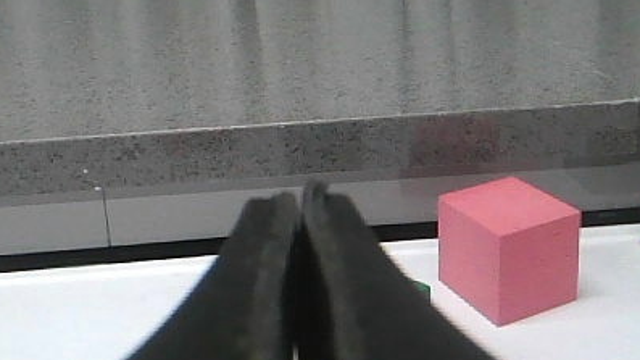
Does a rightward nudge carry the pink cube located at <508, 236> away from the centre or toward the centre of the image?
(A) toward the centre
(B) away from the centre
B
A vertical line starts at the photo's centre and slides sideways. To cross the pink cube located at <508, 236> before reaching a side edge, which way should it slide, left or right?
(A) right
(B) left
A
